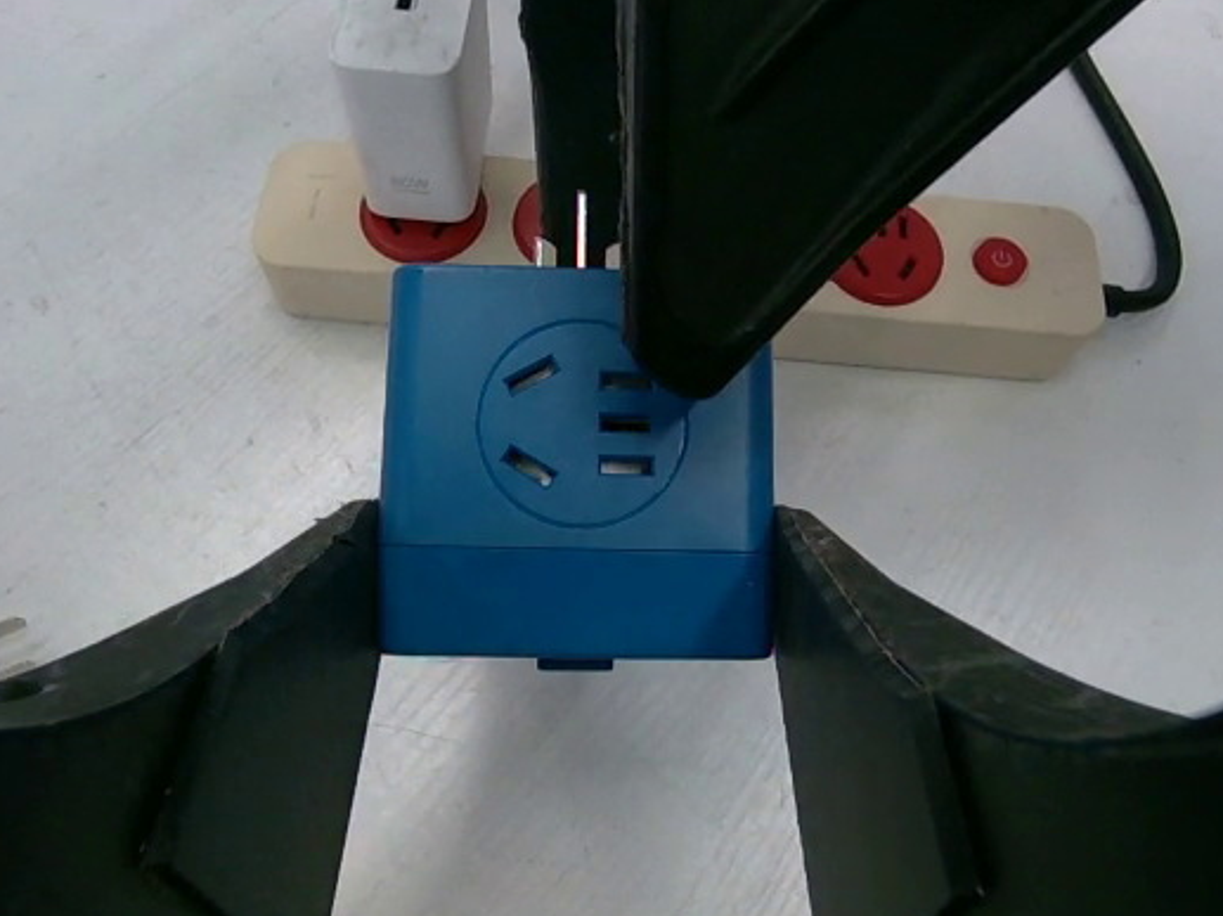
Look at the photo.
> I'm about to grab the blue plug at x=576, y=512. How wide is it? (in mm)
Around 57 millimeters across.
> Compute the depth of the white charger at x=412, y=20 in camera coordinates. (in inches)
The depth is 8.7 inches.
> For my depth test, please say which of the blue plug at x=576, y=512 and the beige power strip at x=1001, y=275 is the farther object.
The beige power strip is further away.
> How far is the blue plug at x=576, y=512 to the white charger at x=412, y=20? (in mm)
Approximately 147 millimeters.
